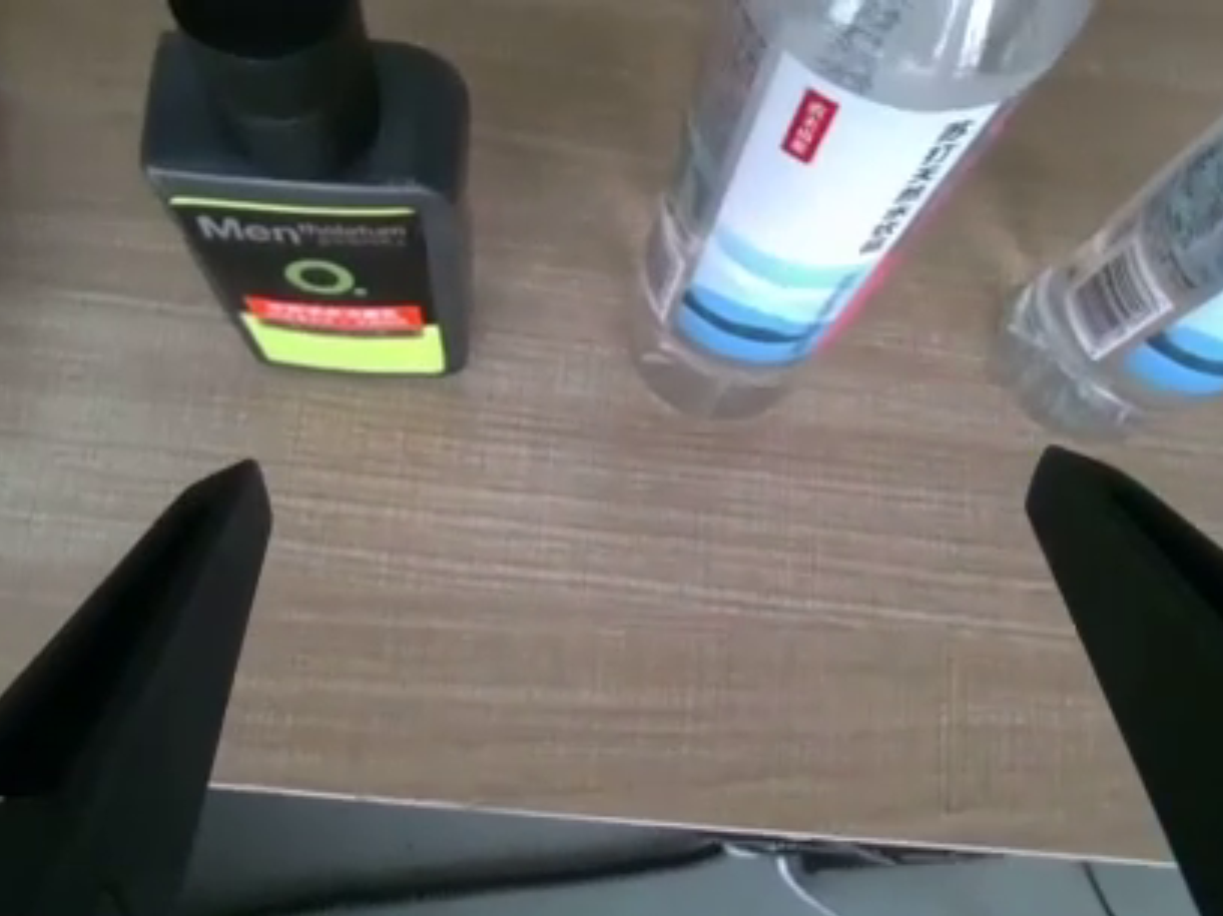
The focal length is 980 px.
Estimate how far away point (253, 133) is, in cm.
18.0
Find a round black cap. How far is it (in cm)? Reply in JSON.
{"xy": [286, 70], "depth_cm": 16.7}
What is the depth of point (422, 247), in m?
0.216
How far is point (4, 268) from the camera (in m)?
0.288
